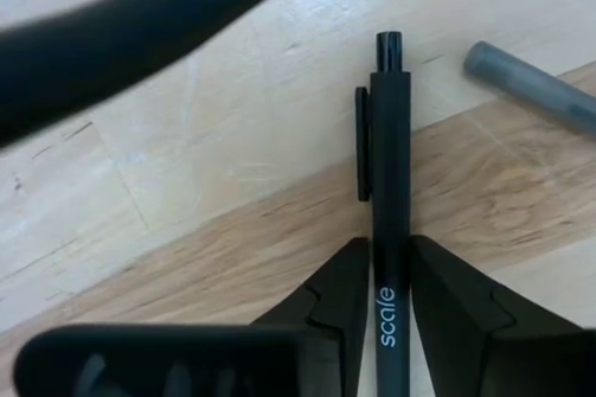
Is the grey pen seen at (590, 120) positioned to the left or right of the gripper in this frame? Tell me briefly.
The lateral correction needed for the grey pen seen at (590, 120) is to the right.
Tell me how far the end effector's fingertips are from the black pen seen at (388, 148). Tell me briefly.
Right now, the black pen seen at (388, 148) is 32 mm from the gripper tips.
